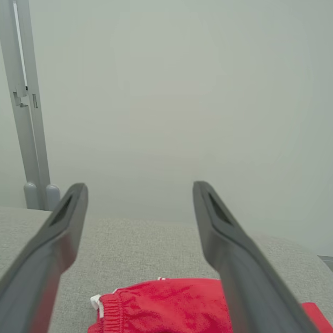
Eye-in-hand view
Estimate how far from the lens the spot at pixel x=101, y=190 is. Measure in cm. 75.2 centimetres
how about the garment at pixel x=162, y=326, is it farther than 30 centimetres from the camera No
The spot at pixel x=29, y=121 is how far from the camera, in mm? 653 millimetres
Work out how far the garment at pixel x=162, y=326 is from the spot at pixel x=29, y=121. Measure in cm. 61.1 centimetres
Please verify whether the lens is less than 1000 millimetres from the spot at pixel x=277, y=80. Yes
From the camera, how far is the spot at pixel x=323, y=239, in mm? 850 millimetres
